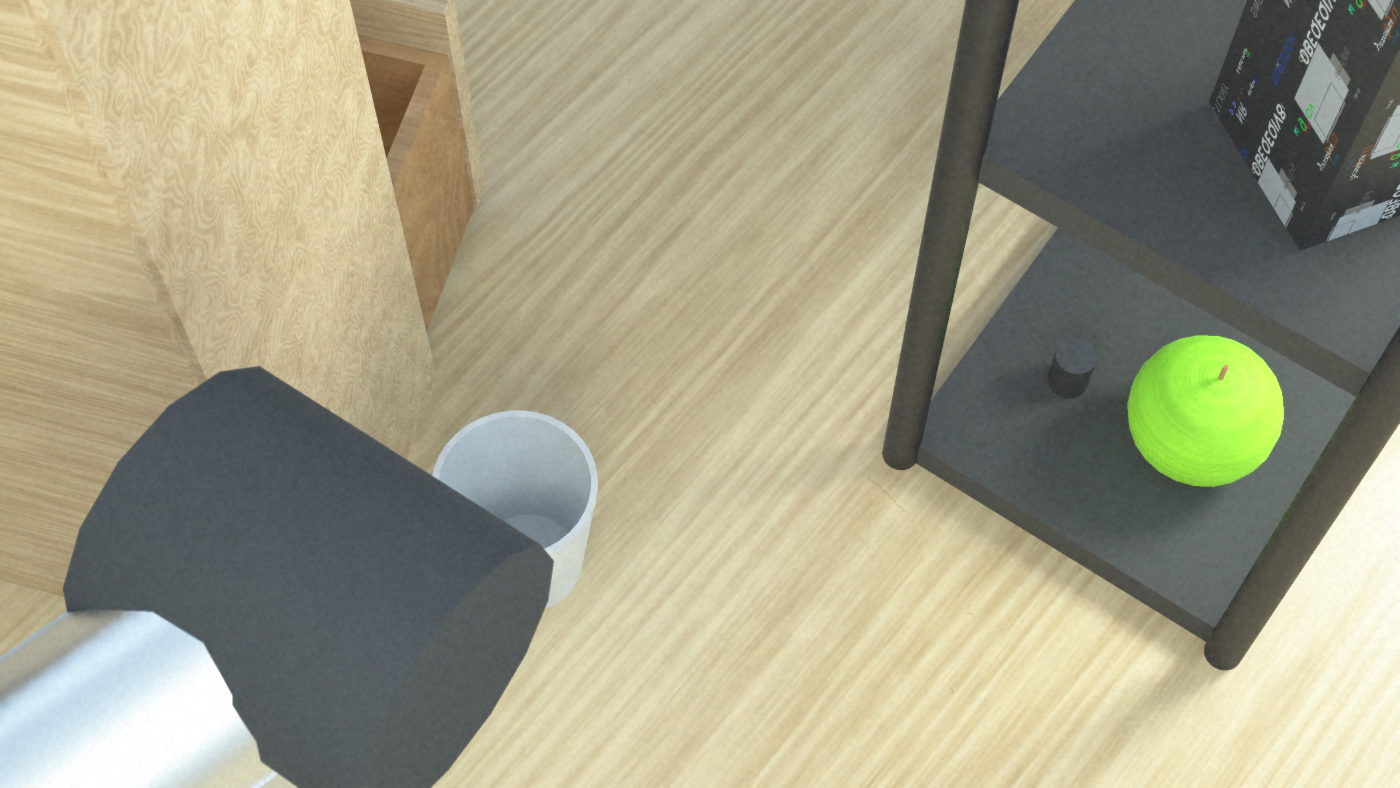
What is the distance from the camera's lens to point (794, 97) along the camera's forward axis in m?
1.10

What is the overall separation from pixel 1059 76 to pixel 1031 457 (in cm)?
24.9

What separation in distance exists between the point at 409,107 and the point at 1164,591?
40.5 centimetres

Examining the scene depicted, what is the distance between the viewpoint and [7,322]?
705 millimetres

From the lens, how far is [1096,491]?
975mm

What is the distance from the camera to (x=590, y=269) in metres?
1.05

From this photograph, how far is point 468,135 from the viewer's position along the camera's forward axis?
3.300 feet

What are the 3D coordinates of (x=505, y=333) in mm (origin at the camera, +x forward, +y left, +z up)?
(1033, 96, 30)

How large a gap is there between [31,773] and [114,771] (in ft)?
0.07

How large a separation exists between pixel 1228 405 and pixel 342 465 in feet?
1.66

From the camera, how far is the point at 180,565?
52.3cm

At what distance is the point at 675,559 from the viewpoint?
977 mm

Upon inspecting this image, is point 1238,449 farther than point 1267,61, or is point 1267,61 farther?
point 1238,449

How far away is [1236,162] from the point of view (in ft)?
2.52

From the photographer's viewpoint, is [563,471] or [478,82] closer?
[563,471]

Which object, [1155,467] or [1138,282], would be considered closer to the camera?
[1155,467]

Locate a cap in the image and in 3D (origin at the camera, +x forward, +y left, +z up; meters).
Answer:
(1072, 368), at (0.976, -0.174, 0.012)

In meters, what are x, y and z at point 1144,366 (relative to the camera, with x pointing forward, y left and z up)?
(0.958, -0.204, 0.013)
